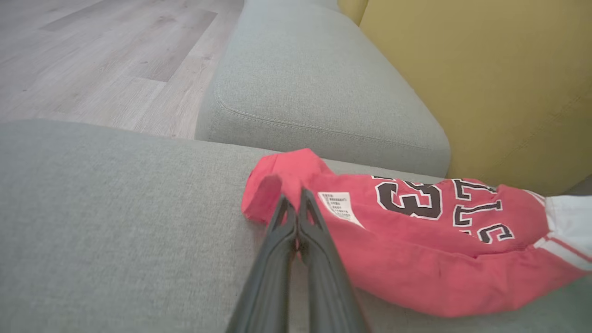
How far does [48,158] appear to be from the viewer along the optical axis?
0.207m

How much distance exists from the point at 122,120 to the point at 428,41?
3.445 ft

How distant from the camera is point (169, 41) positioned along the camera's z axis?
1.264 metres

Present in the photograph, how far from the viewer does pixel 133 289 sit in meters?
0.147

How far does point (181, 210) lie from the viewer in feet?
0.647

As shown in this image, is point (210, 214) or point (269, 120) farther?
point (269, 120)

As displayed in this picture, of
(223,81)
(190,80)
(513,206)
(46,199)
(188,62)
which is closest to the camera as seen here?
(46,199)

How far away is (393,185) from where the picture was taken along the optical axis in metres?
0.258

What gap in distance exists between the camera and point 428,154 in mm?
485

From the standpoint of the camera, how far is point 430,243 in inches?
8.37

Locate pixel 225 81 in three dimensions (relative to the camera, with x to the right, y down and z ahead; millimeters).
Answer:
(-137, -187, 440)

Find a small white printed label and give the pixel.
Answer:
[337, 207]

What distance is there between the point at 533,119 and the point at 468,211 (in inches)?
13.45

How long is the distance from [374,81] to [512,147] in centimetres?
32.9

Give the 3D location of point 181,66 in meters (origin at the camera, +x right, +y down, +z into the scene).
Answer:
(-0.571, -0.550, 1.107)

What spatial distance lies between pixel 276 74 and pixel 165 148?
298 mm

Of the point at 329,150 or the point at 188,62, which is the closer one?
the point at 329,150

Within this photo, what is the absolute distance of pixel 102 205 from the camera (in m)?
0.184
